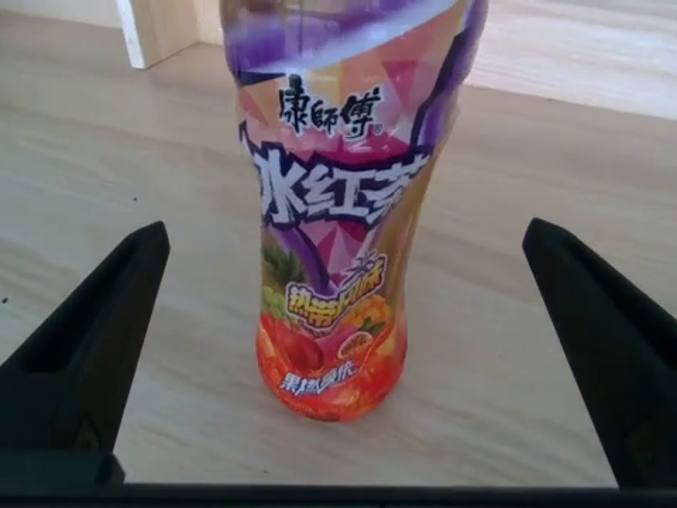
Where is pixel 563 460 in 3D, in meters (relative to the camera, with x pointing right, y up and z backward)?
(0.089, -0.082, -0.187)

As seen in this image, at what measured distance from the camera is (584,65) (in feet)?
1.35

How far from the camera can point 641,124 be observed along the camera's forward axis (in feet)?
1.33

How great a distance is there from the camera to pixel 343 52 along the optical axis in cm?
8.7

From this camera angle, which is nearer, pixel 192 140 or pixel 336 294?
pixel 336 294

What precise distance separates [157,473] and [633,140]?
1.361ft

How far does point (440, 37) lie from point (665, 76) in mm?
407

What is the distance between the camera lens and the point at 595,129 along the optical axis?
39.9 centimetres

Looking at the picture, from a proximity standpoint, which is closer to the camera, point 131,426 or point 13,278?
point 131,426

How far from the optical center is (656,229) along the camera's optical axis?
0.30 metres

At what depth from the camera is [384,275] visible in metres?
0.15

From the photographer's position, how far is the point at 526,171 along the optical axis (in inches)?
13.73

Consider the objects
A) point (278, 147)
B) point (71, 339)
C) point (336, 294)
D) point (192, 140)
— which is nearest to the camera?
point (71, 339)

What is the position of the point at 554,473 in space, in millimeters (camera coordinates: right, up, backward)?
(84, -85, -183)

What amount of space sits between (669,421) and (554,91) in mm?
425

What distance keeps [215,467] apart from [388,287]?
100 millimetres

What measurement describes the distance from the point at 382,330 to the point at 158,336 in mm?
118

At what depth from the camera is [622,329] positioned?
0.09 metres

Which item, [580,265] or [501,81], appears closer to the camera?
[580,265]

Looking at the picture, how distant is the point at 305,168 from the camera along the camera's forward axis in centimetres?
10.8

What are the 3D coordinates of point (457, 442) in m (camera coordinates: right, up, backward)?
(0.048, -0.077, -0.191)

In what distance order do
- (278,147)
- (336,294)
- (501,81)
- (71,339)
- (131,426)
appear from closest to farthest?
(71,339) → (278,147) → (336,294) → (131,426) → (501,81)

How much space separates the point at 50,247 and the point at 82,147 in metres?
0.12
